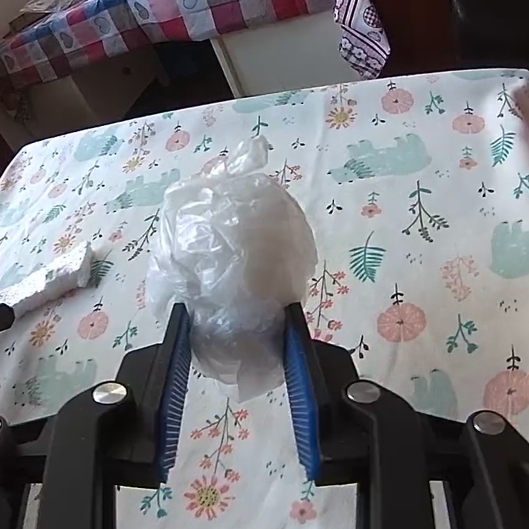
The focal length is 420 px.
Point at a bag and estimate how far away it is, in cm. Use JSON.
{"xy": [226, 261], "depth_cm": 10.7}
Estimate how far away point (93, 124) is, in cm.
137.7
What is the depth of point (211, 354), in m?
0.112
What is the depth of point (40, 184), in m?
0.411
